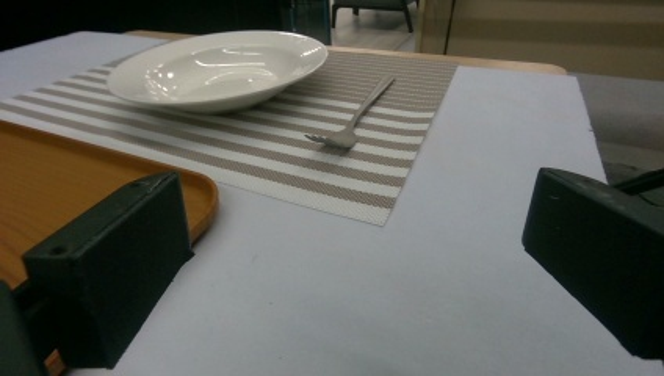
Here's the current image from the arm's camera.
- Depth estimate for point <196, 193>, please. Answer in cm.
- approx. 22 centimeters
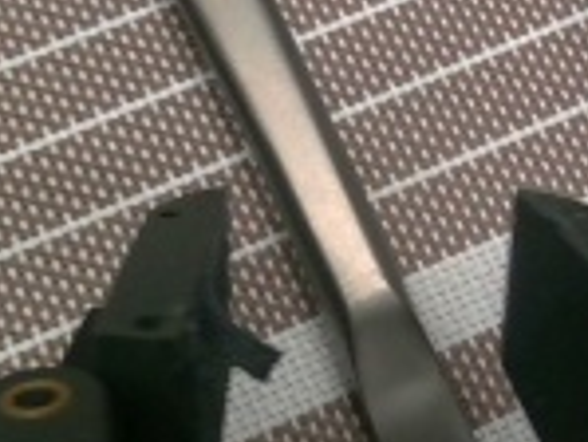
- Depth estimate for point <21, 203>, please. Answer in cm.
- approx. 12 centimeters
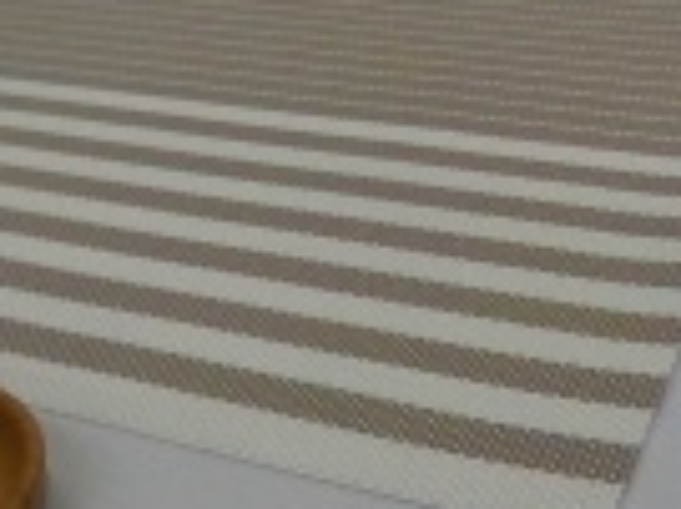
- Depth estimate for point <259, 420>, please. Answer in cm.
- approx. 22 centimeters
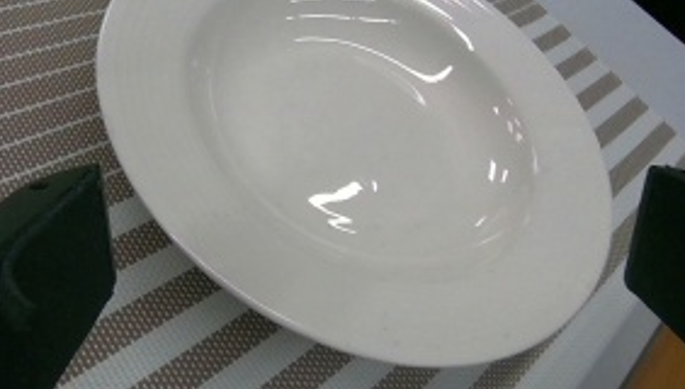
- Depth estimate for point <180, 290>, please. Answer in cm.
- approx. 18 centimeters
